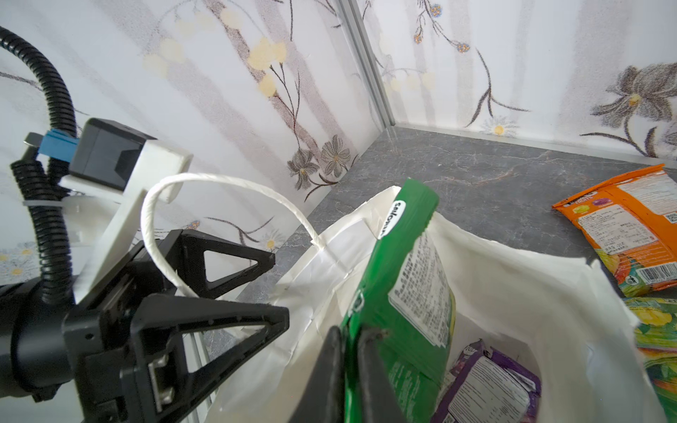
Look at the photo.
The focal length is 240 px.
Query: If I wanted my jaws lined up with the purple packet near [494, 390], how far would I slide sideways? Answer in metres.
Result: right 0.142 m
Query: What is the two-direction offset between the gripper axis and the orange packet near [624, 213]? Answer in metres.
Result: right 0.364 m; down 0.064 m
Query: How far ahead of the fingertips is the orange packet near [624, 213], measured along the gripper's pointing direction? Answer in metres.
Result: 0.206 m
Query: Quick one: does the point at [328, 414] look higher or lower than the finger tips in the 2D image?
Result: lower
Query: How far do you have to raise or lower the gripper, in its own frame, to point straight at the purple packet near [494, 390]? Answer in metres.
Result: down 0.165 m
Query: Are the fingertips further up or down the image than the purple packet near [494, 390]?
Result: up
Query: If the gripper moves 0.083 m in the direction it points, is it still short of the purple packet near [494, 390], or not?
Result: no
